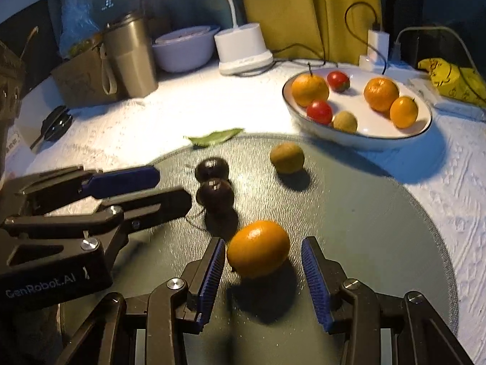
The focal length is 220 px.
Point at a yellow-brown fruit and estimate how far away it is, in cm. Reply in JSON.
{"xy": [287, 157], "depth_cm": 16.6}
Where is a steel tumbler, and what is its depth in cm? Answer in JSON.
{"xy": [132, 56], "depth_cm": 28.0}
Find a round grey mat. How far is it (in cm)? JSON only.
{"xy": [356, 221], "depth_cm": 14.6}
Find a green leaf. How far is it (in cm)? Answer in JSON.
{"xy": [214, 136], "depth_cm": 23.1}
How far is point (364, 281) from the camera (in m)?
0.12
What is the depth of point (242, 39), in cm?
34.9
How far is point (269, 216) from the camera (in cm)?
15.7
